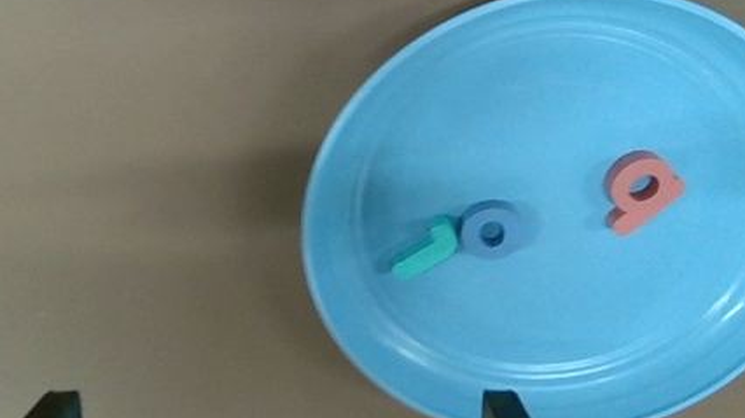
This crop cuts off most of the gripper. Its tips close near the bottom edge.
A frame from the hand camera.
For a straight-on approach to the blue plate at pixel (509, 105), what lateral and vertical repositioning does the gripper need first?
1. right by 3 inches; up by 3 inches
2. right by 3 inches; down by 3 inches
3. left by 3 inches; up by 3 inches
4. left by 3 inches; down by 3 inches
1

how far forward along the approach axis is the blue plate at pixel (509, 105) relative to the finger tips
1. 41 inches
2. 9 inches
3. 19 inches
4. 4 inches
4

